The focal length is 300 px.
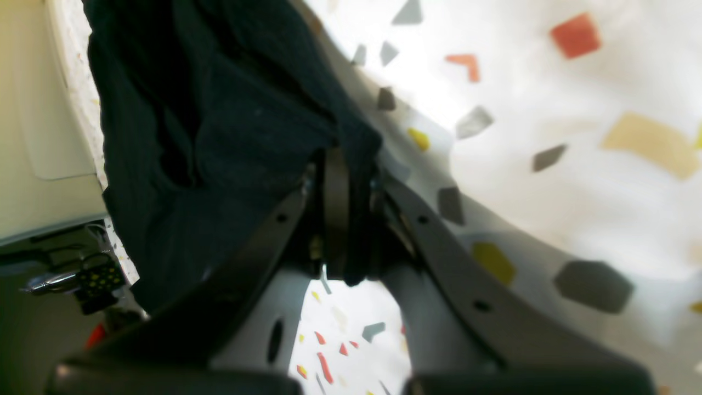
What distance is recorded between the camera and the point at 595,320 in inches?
2.90

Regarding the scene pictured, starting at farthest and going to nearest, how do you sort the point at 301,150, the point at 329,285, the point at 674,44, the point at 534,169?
the point at 329,285
the point at 301,150
the point at 534,169
the point at 674,44

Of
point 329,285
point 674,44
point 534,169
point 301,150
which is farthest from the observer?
point 329,285

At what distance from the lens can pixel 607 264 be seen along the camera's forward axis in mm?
69

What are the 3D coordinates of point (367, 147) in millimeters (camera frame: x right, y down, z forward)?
(5, -16, 98)

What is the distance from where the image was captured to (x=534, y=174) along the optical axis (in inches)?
2.92

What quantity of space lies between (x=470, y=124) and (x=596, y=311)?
56 millimetres

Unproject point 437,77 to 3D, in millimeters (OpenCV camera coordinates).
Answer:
(24, -34, 84)

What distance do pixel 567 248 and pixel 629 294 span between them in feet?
0.050

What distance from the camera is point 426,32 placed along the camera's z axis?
83mm

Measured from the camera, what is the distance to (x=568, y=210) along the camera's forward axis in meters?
0.071

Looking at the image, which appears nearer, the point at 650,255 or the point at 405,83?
the point at 650,255

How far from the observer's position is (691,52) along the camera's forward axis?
5.1 cm

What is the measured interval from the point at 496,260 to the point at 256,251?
6.7 cm

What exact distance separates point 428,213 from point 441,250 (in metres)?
0.019

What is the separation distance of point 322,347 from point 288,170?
0.105 metres

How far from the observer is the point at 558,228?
0.074 metres

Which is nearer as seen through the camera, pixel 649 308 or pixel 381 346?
pixel 649 308

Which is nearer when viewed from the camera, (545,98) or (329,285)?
(545,98)

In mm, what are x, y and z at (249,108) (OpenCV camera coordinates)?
(-48, -42, 141)

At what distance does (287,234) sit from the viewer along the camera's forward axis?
0.257 feet

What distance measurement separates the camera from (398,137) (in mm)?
99

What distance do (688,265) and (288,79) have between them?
13.3 cm
